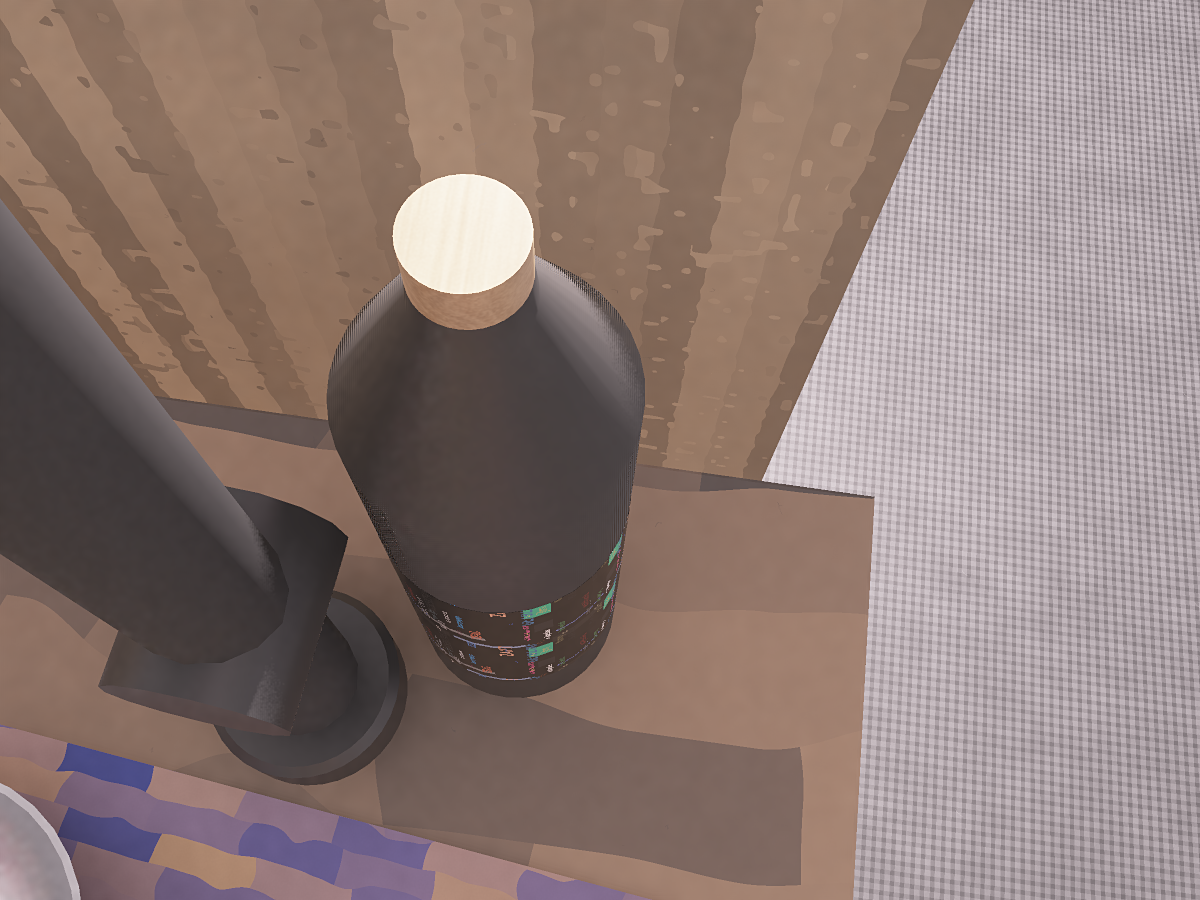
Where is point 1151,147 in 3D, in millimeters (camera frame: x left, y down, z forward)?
(-850, -466, 1788)

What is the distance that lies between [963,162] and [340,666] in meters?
1.562

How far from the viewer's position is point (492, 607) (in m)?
0.370

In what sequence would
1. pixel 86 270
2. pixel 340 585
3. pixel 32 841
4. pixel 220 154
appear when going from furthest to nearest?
pixel 86 270 > pixel 220 154 > pixel 340 585 > pixel 32 841

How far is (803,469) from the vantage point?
5.157 feet

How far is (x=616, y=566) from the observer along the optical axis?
419 millimetres

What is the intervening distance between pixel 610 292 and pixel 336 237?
0.653ft

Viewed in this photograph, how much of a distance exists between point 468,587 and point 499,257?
134mm

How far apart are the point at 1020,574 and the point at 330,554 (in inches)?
51.83

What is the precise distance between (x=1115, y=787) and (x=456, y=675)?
3.886 feet

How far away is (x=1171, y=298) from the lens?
5.538 feet

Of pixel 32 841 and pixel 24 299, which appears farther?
pixel 32 841

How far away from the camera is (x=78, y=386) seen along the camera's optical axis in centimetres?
20.9

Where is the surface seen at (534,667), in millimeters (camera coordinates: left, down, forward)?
(26, 87, 462)

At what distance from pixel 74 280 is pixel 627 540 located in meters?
0.620

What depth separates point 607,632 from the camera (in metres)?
0.519

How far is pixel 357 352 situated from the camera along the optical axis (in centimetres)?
29.9

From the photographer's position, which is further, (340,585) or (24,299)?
(340,585)

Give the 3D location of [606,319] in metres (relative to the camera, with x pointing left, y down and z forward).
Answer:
(-0.002, -0.035, 0.311)

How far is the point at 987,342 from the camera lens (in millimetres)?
1653

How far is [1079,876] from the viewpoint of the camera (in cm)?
138.5

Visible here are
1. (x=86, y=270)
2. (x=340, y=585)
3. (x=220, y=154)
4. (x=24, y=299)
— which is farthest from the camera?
(x=86, y=270)

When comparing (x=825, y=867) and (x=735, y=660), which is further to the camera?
(x=735, y=660)
